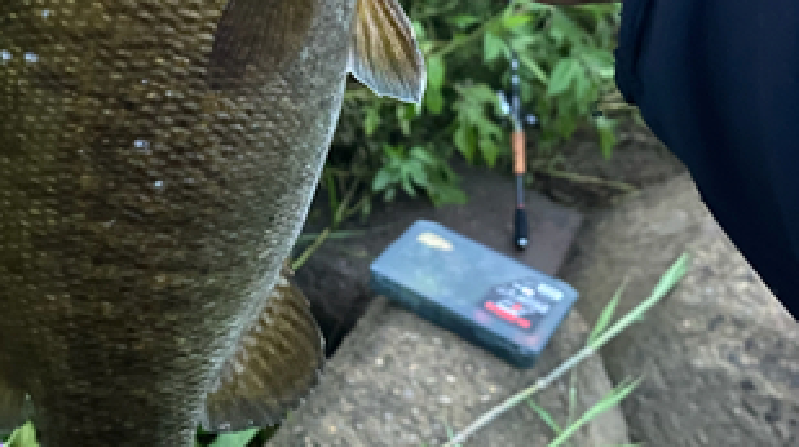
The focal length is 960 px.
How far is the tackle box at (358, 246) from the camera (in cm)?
63.5
